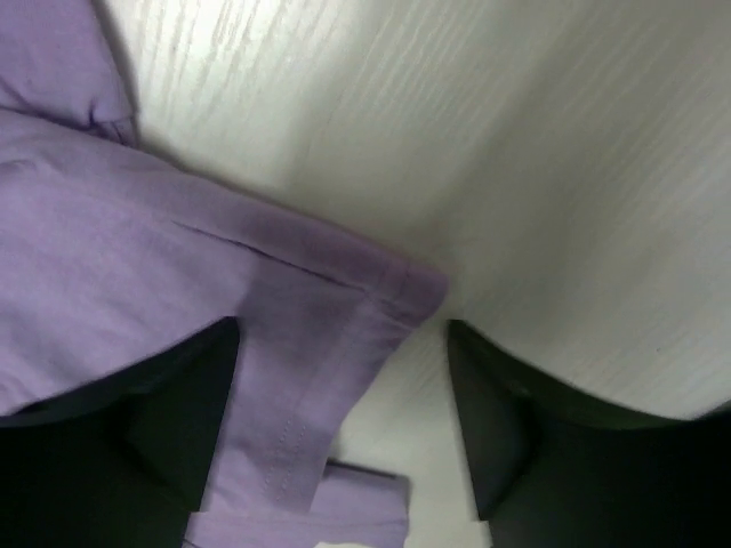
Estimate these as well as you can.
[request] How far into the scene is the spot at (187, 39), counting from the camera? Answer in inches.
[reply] approximately 4.2 inches
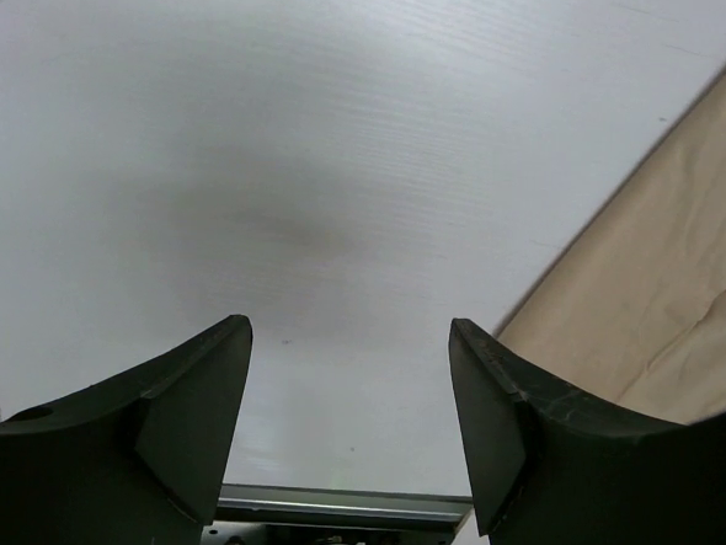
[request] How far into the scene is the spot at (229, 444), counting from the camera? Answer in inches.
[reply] approximately 5.2 inches
